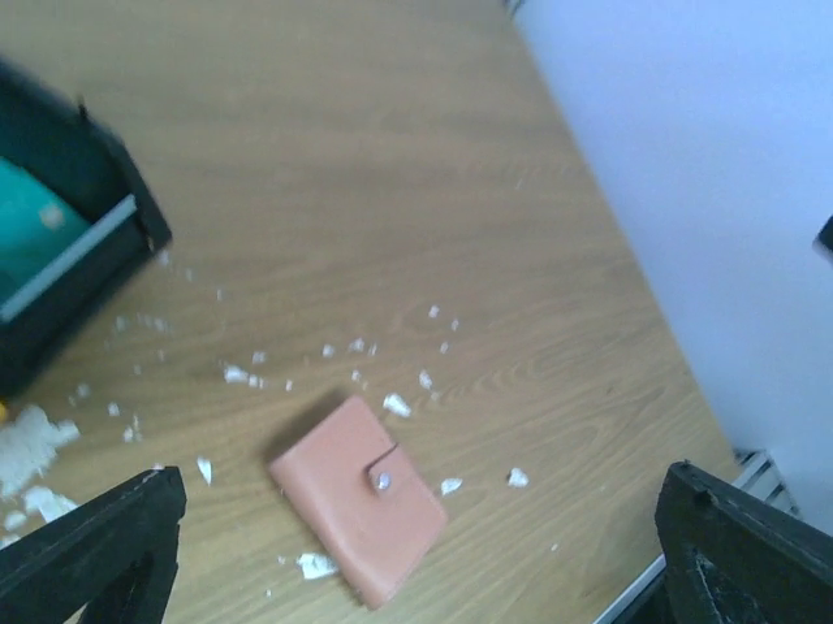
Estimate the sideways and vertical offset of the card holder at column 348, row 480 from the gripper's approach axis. left: 0.041 m and down: 0.148 m
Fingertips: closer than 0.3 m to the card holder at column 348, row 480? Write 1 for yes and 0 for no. 1
